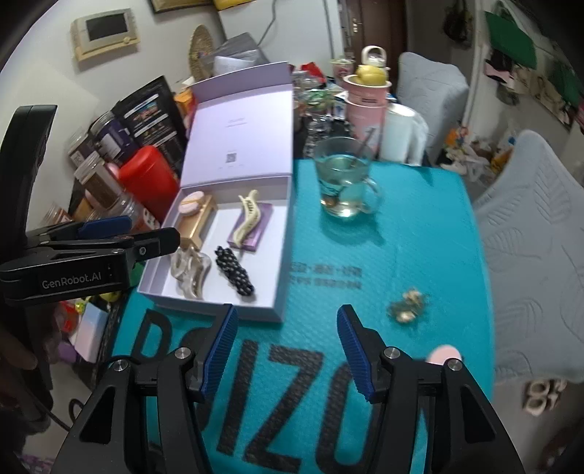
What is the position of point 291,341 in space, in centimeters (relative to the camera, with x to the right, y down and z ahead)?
(0.5, 11.8, 27.2)

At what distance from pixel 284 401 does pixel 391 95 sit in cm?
88.1

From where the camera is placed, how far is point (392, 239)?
0.322 meters

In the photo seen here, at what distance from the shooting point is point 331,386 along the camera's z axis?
23.2 cm

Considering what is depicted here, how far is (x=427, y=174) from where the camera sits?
368 mm

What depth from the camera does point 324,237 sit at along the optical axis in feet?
1.138

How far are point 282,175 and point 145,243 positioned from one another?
27.3cm

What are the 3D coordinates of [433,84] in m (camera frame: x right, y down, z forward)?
(0.438, -0.495, 0.427)

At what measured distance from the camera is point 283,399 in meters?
0.232

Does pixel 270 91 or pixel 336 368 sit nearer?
pixel 336 368

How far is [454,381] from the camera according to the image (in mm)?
53

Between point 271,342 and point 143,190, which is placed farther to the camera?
point 143,190

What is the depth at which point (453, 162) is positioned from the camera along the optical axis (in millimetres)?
1309

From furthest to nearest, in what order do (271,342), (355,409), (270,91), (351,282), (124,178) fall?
(270,91) → (124,178) → (351,282) → (271,342) → (355,409)

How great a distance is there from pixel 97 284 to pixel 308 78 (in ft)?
2.515

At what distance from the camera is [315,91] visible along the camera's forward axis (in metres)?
0.517

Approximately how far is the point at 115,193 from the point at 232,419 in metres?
0.405

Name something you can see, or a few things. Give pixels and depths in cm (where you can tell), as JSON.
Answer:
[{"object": "gold hair clip", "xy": [407, 304], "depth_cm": 24.7}, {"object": "open lilac box", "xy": [283, 255], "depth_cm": 28.6}, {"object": "spoon", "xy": [368, 137]}, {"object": "wavy translucent clip", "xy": [189, 271], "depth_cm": 31.5}, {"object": "black dotted scrunchie", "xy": [233, 269], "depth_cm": 31.2}, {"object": "small pink disc", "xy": [443, 353], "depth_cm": 20.4}]
